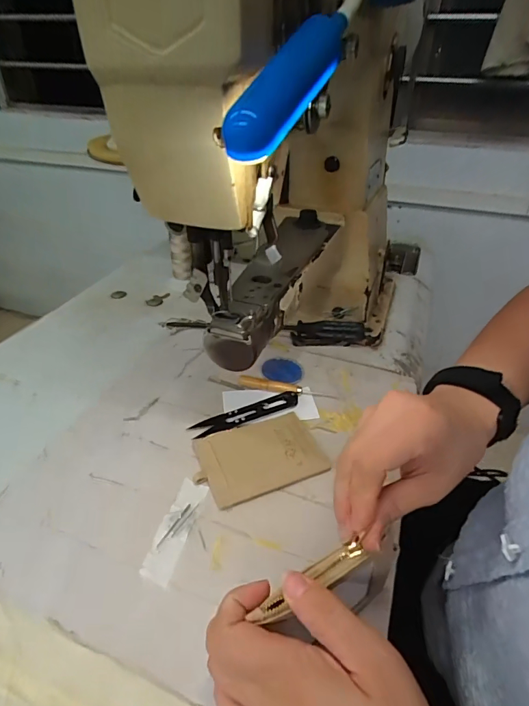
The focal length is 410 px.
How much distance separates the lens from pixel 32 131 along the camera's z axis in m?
1.22

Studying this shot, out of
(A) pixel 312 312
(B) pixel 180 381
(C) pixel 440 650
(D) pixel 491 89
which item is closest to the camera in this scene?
(C) pixel 440 650

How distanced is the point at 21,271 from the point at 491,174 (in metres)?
1.63

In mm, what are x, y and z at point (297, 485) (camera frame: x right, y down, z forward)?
(29, 118, 363)

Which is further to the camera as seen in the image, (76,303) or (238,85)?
(76,303)

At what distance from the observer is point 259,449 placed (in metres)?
0.38

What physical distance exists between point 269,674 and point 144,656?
0.10 m

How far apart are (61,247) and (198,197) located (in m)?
1.47

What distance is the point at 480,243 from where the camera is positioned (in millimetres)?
1088

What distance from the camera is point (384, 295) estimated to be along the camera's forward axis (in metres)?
0.62

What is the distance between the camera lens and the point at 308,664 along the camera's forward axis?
0.647 feet

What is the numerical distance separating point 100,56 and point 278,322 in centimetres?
21.4

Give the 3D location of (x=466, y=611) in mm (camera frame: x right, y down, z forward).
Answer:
(146, 187, 295)

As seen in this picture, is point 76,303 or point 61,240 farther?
point 61,240

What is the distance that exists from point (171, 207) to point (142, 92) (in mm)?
56

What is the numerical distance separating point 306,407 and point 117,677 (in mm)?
275

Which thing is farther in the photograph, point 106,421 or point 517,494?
point 106,421

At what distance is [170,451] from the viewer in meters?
0.39

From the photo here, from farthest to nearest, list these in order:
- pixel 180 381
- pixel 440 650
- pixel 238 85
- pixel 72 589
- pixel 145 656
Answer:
pixel 180 381 → pixel 440 650 → pixel 72 589 → pixel 145 656 → pixel 238 85

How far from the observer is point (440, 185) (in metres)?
1.08

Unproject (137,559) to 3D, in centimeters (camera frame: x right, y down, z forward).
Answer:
(-9.4, 15.4, 30.6)

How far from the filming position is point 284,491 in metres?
0.36

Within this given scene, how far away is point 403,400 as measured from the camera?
0.819 ft
